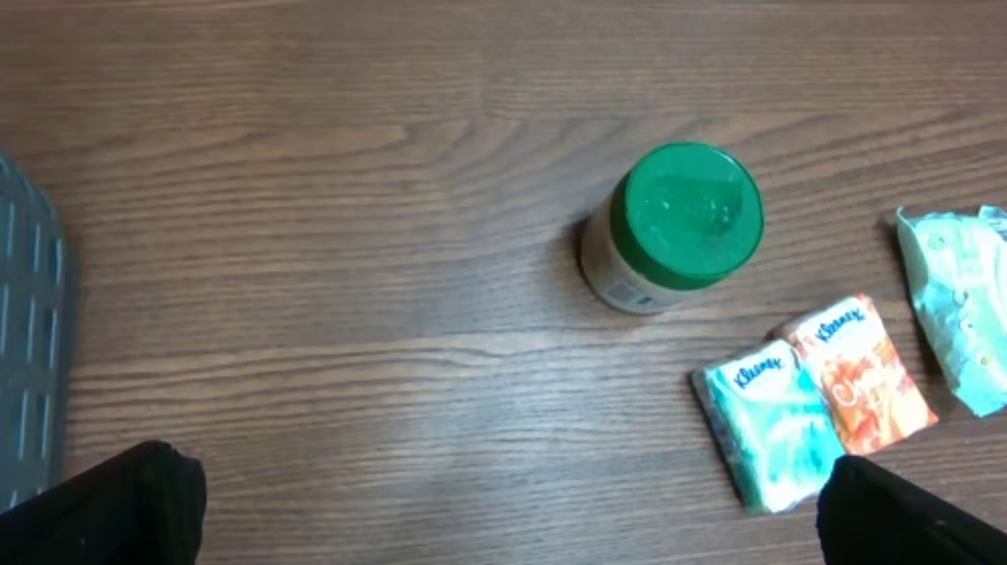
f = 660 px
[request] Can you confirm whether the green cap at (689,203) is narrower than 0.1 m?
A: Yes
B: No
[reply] A: Yes
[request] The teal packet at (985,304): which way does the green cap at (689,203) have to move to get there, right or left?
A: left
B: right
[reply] B: right
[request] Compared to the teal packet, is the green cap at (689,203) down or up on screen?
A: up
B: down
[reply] A: up
